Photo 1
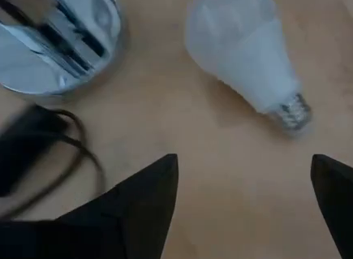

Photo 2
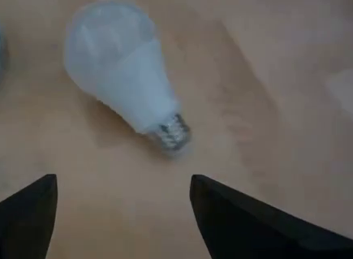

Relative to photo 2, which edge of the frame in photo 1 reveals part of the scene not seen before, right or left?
left

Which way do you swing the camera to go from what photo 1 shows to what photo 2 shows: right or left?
right

